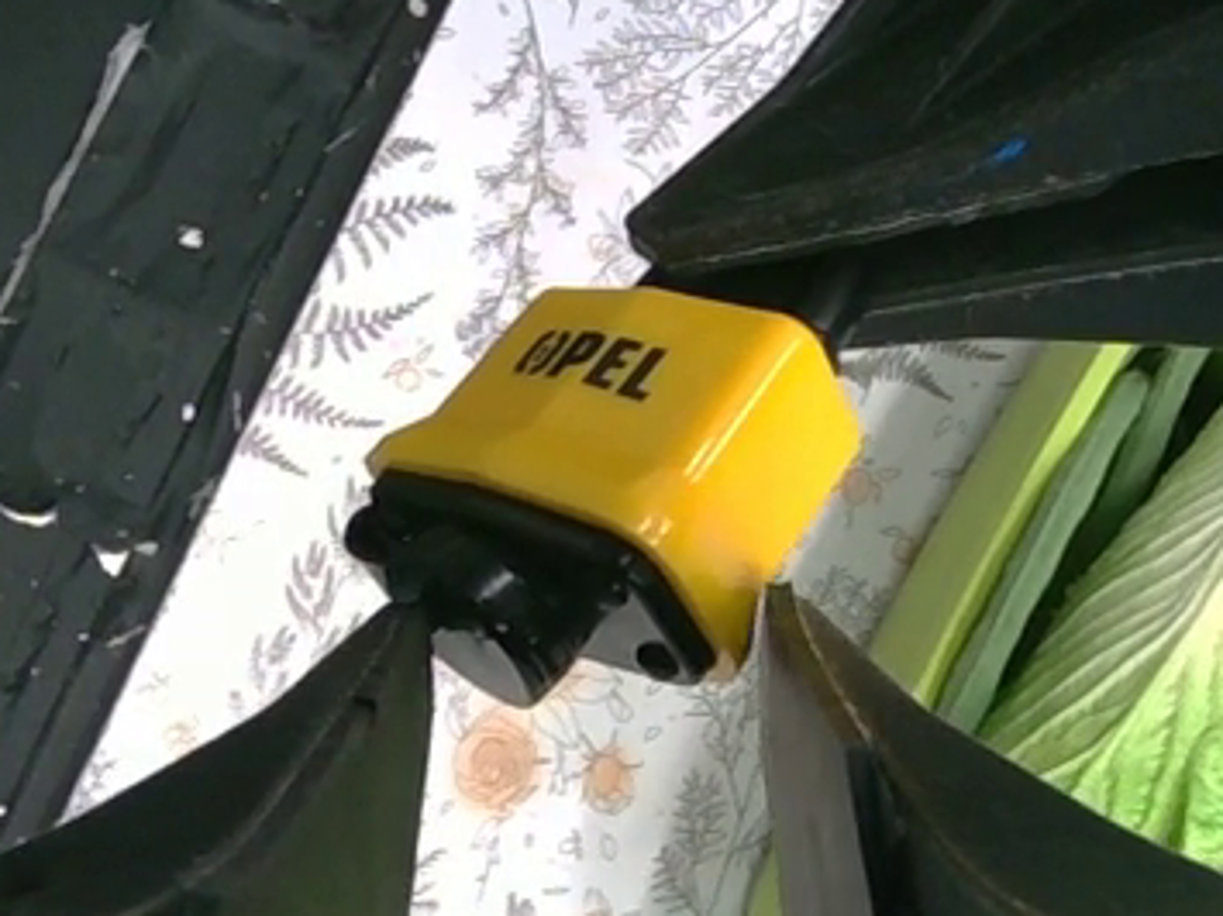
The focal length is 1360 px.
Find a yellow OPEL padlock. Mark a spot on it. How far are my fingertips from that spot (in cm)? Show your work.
Where the fingertips would meet: pixel (598, 626), depth ≈ 14.9 cm
Yellow OPEL padlock: pixel (635, 456), depth ≈ 13.8 cm
Forward = object depth - fingertip depth = 13.8 - 14.9 = -1.1 cm
Right of the fingertips ≈ 0.4 cm
Down from the fingertips ≈ -1.9 cm
Straight-line distance = sqrt(forward^2 + right^2 + down^2) = sqrt((-1.1)^2 + 0.4^2 + (-1.9)^2) = 2.2 cm
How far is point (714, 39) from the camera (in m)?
0.459
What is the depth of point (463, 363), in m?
0.429
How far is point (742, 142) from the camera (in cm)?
17.3
